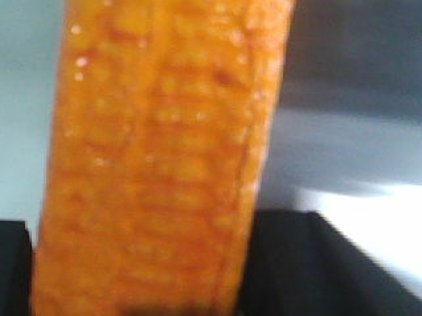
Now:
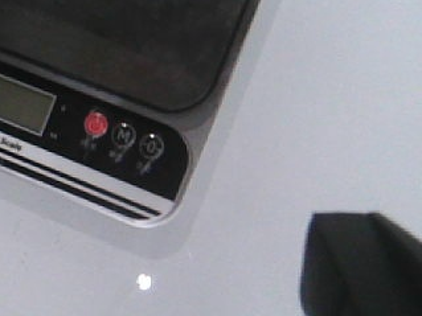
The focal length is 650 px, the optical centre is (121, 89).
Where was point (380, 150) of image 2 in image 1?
out of view
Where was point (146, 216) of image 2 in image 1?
out of view
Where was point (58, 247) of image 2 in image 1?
out of view
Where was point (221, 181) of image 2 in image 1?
out of view
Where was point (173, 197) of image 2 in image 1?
out of view
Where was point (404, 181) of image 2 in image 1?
out of view
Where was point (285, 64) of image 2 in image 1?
out of view
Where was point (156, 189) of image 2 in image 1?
out of view
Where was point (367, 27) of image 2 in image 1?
out of view
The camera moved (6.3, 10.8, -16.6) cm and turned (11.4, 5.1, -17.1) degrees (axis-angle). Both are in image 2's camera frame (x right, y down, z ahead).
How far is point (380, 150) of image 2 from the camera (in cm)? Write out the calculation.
In image 1: out of view, so can't triangulate
Depth ≈ 32.4 cm
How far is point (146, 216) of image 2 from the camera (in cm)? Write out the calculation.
In image 1: out of view, so can't triangulate
Depth ≈ 30.9 cm
